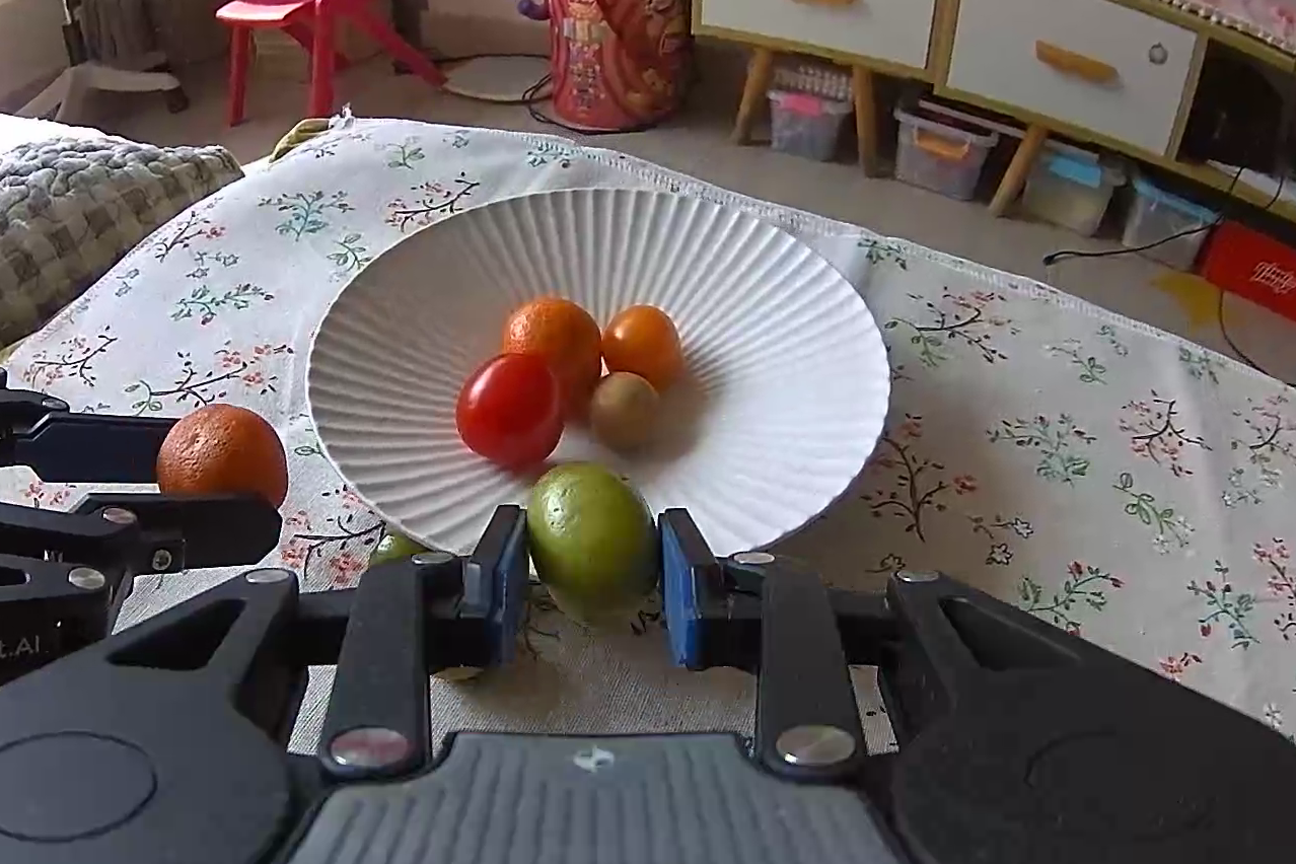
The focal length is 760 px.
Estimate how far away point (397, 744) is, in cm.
5.6
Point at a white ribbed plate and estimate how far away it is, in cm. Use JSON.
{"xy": [775, 419], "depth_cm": 26.0}
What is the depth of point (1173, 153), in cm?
81.1
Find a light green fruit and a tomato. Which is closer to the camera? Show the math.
Light green fruit: pixel (594, 547), depth: about 12.9 cm
Tomato: pixel (509, 414), depth: about 23.7 cm
Depths: 12.9 < 23.7
Closer to the camera: light green fruit
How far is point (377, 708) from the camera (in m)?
0.06
